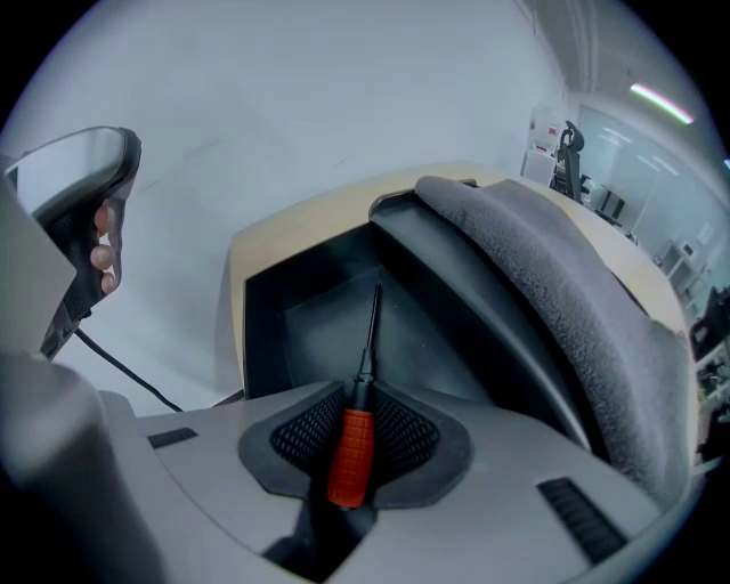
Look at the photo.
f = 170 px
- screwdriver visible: true
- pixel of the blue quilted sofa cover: not found
